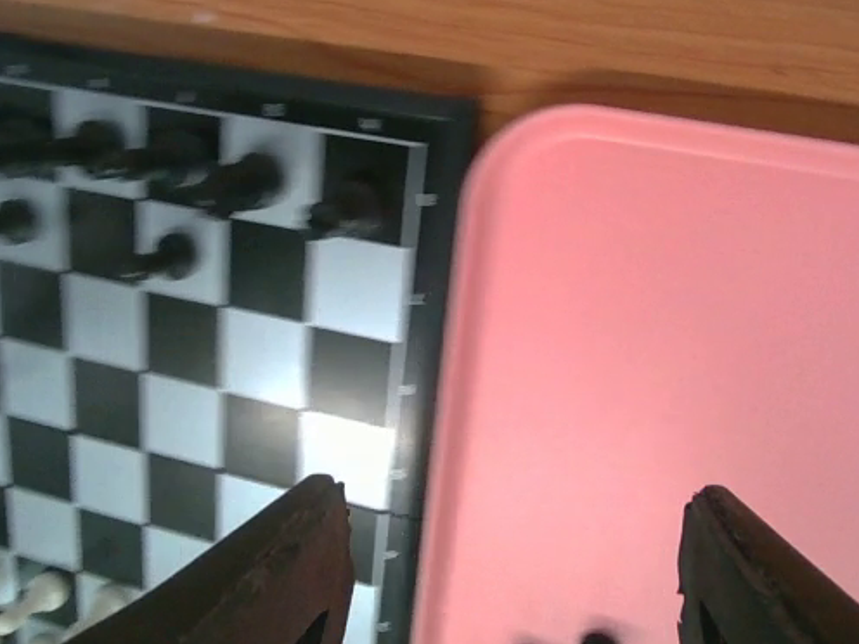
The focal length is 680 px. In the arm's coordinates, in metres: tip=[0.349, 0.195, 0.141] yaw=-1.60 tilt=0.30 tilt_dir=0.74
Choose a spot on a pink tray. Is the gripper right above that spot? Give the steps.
Pink tray: pixel (818, 328)
Spot straight below the gripper: (607, 296)
Offset right in the picture ≈ 0.064 m
Offset up in the picture ≈ -0.006 m
Picture right, in the arm's axes = (cos(yaw), sin(yaw)) = (cos(-1.60), sin(-1.60)) = (-0.029, -1.000)
Picture up, in the arm's axes = (-sin(yaw), cos(yaw)) = (1.000, -0.029)
Move = offset right * picture right + offset up * picture up = 0.064 * (-0.029, -1.000) + (-0.006) * (1.000, -0.029) = (-0.008, -0.064) m
Goal = tip + move = (0.349, 0.195) + (-0.008, -0.064) = (0.341, 0.131) m
Length of the move = sqrt((-0.008)^2 + (-0.064)^2) = 0.064 m
Lined up (within 0.02 m)? 0.064 >= 0.02, so no
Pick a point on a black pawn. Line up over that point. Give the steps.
Black pawn: pixel (172, 258)
Spot straight below the gripper: (607, 296)
Offset right in the picture ≈ -0.138 m
Offset up in the picture ≈ 0.010 m
Picture right, in the arm's axes = (cos(yaw), sin(yaw)) = (cos(-1.60), sin(-1.60)) = (-0.029, -1.000)
Picture up, in the arm's axes = (-sin(yaw), cos(yaw)) = (1.000, -0.029)
Move = offset right * picture right + offset up * picture up = -0.138 * (-0.029, -1.000) + 0.010 * (1.000, -0.029) = (0.014, 0.138) m
Goal = tip + move = (0.349, 0.195) + (0.014, 0.138) = (0.363, 0.333) m
Length of the move = sqrt(0.014^2 + 0.138^2) = 0.139 m
Lined up to begin with (within 0.02 m)? 0.139 >= 0.02, so no
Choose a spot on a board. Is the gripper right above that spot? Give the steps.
Board: pixel (160, 405)
Spot straight below the gripper: (607, 296)
Offset right in the picture ≈ -0.158 m
Offset up in the picture ≈ -0.048 m
Picture right, in the arm's axes = (cos(yaw), sin(yaw)) = (cos(-1.60), sin(-1.60)) = (-0.029, -1.000)
Picture up, in the arm's axes = (-sin(yaw), cos(yaw)) = (1.000, -0.029)
Move = offset right * picture right + offset up * picture up = -0.158 * (-0.029, -1.000) + (-0.048) * (1.000, -0.029) = (-0.043, 0.159) m
Goal = tip + move = (0.349, 0.195) + (-0.043, 0.159) = (0.306, 0.354) m
Length of the move = sqrt((-0.043)^2 + 0.159^2) = 0.165 m
Lined up (within 0.02 m)? 0.165 >= 0.02, so no
